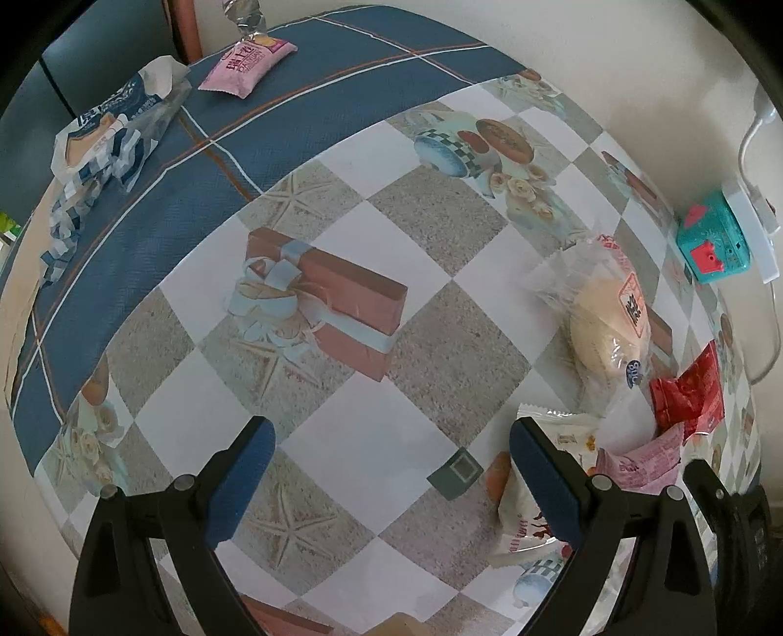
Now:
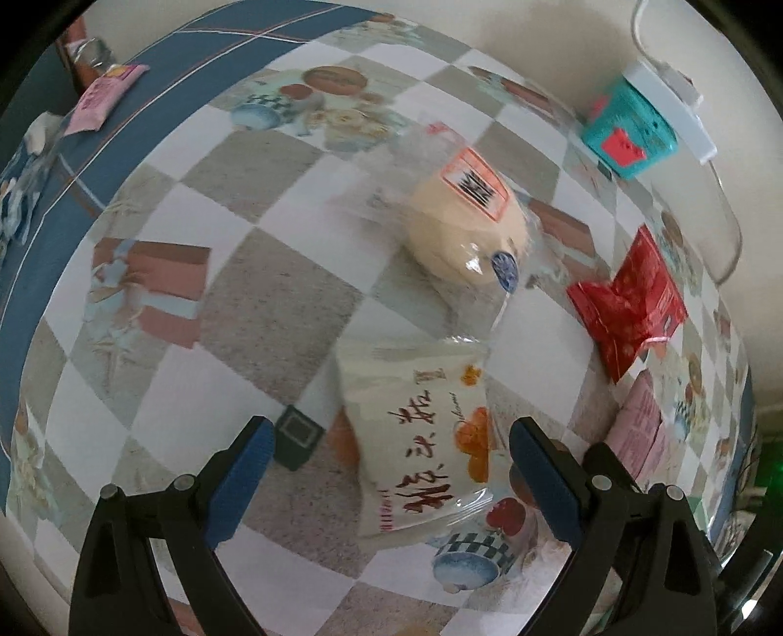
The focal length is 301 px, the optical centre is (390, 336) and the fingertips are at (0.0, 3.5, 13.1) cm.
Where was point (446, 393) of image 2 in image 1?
[576, 453]
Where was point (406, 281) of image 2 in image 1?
[558, 359]
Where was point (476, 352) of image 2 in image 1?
[595, 425]
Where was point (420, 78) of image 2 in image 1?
[569, 158]
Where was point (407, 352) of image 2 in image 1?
[559, 420]
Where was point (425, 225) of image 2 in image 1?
[592, 325]
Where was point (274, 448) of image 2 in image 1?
[440, 481]
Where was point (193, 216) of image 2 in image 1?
[384, 244]
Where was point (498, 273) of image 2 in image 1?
[628, 374]
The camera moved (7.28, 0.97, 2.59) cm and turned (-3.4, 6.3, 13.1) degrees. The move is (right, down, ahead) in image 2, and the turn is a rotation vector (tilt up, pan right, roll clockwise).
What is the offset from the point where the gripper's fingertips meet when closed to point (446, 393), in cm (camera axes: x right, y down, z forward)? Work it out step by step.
Same point in image 1: (576, 453)
Lens distortion: too large to triangulate
Estimated depth ~ 11.7 cm
Right of the camera = (x - centre x) * depth / focal length = (446 - 390) * 11.7 / 301 = 2.2 cm
Down from the camera = (y - centre y) * depth / focal length = (393 - 336) * 11.7 / 301 = 2.2 cm
Offset = (right, down, depth) - fingertips = (2.2, 2.2, 11.7) - (0.0, 3.5, 13.1) = (2.2, -1.3, -1.4) cm
If I closed now, would that point be between the fingertips? maybe
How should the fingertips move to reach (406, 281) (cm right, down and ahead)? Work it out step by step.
Same point in image 1: (558, 359)
Lens distortion: too large to triangulate
Estimated depth ~ 14.0 cm
Right of the camera = (x - centre x) * depth / focal length = (406 - 390) * 14.0 / 301 = 0.7 cm
Down from the camera = (y - centre y) * depth / focal length = (281 - 336) * 14.0 / 301 = -2.6 cm
Offset = (right, down, depth) - fingertips = (0.7, -2.6, 14.0) - (0.0, 3.5, 13.1) = (0.7, -6.1, 0.9) cm
If I closed now, would that point be between the fingertips? no
